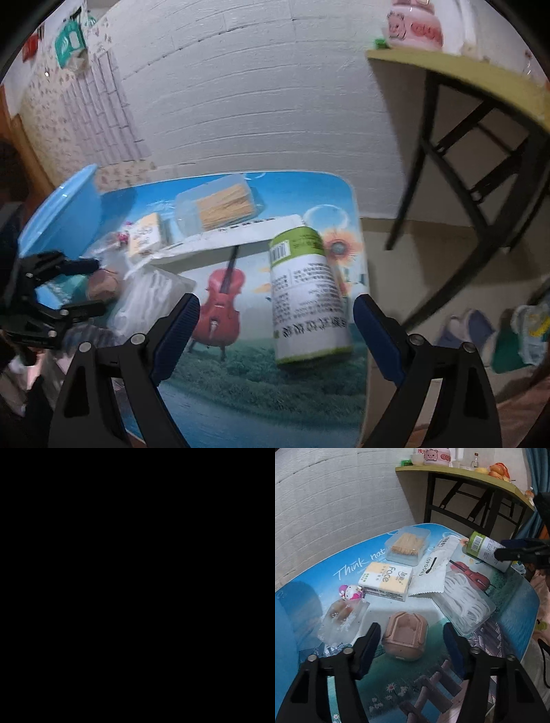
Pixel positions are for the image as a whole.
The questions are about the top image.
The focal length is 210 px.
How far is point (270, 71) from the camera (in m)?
0.494
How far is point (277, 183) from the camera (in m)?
0.285
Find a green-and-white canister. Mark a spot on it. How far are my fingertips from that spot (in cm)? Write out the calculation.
Where the fingertips would meet: at (277, 293), depth ≈ 12.9 cm
Green-and-white canister: at (306, 297), depth ≈ 11.7 cm
Ahead = object depth − fingertip depth = 11.7 − 12.9 = -1.2 cm
Right of the fingertips ≈ 1.6 cm
Down from the fingertips ≈ -0.2 cm
Straight-line distance = √(ahead² + right² + down²) = √((-1.2)² + 1.6² + (-0.2)²) = 2.0 cm
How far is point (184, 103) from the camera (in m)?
0.603
